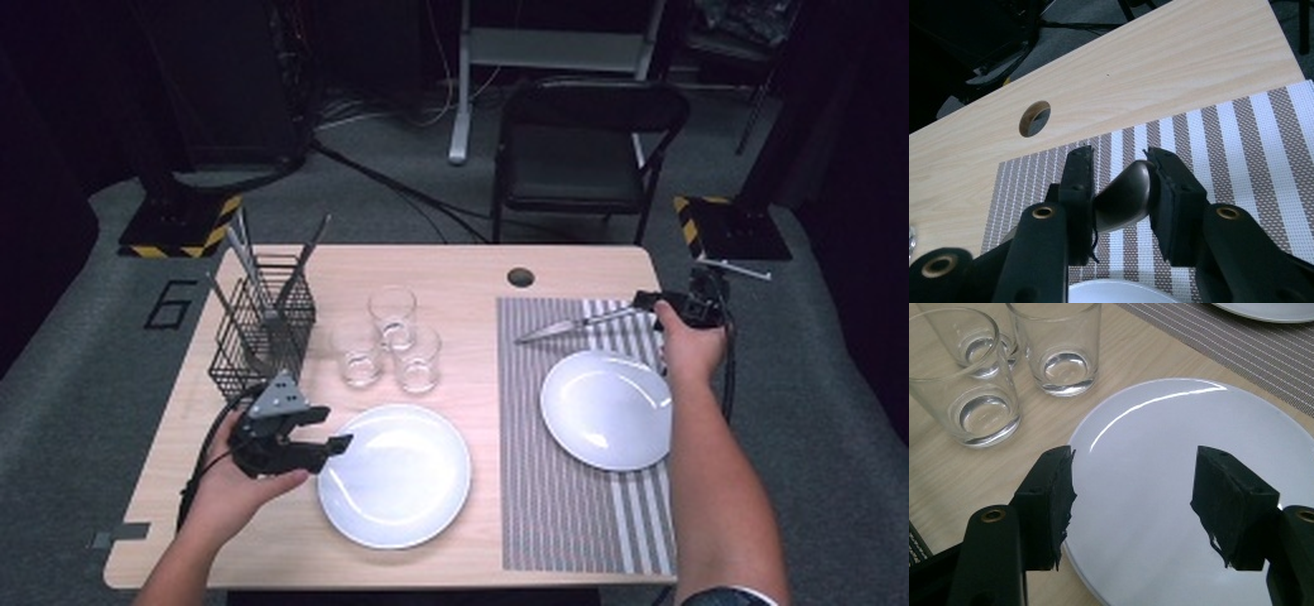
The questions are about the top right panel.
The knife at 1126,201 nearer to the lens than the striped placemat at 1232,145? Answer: Yes.
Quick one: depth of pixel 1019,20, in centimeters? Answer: 161.1 centimeters.
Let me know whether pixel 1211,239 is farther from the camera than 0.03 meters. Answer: Yes.
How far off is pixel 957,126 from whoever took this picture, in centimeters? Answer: 41.6 centimeters.
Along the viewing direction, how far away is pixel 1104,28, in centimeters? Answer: 141.2 centimeters.
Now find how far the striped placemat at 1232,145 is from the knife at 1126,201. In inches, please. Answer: 5.1 inches.
